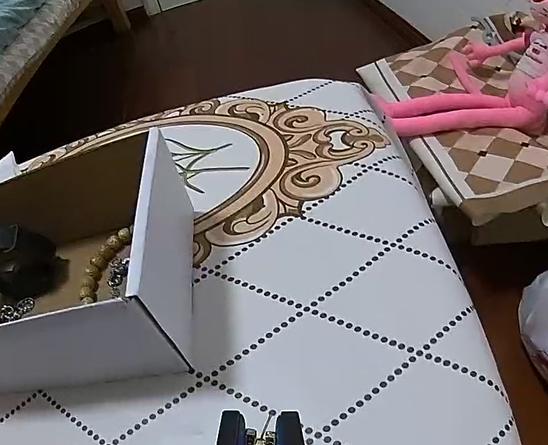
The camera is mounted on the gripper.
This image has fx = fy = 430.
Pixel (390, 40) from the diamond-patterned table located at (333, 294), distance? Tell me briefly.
About 56.8 inches.
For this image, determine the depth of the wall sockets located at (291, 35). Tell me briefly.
I can't tell, because I don't see any wall sockets.
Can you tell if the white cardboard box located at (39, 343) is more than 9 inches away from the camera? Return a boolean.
False
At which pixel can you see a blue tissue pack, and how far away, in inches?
I can't find the blue tissue pack in this picture.
